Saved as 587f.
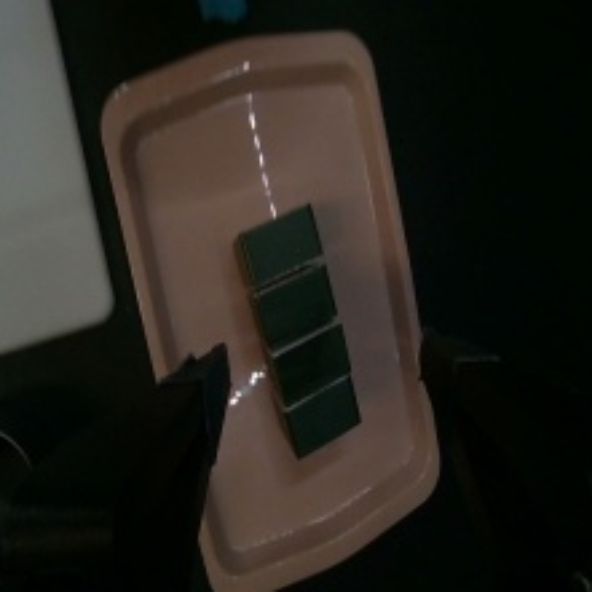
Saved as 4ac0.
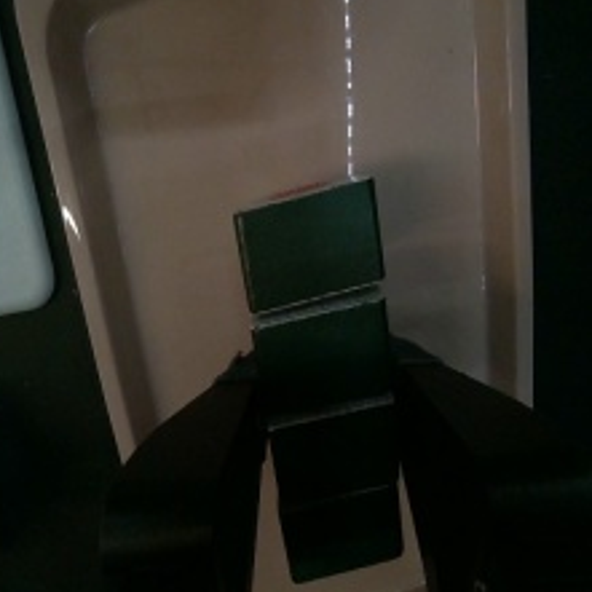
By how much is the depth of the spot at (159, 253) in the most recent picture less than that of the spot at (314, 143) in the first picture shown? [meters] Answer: 0.088 m.
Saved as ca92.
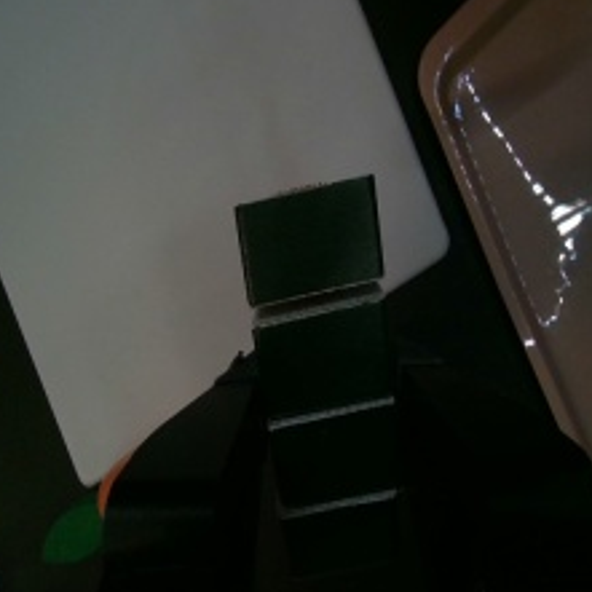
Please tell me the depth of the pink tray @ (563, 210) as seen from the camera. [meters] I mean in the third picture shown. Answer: 0.227 m.
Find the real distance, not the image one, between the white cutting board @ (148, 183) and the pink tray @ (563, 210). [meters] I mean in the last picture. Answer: 0.249 m.
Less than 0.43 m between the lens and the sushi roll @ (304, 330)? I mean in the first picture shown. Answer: Yes.
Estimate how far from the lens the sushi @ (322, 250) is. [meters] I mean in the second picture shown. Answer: 0.103 m.
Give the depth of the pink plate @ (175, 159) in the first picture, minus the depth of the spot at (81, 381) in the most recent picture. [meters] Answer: -0.072 m.
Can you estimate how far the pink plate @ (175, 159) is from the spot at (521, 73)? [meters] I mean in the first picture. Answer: 0.225 m.
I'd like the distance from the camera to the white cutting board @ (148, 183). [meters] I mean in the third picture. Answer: 0.275 m.
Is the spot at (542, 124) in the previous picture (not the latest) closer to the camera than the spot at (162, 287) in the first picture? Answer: Yes.
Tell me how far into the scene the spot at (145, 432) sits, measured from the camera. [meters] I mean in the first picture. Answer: 0.090 m.
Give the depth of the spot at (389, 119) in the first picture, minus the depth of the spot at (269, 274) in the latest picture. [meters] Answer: 0.145 m.
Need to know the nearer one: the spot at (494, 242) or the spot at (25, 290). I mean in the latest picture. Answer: The spot at (494, 242).
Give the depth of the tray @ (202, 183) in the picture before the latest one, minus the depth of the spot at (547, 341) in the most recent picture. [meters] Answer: -0.083 m.
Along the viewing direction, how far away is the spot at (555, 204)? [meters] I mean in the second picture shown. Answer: 0.156 m.
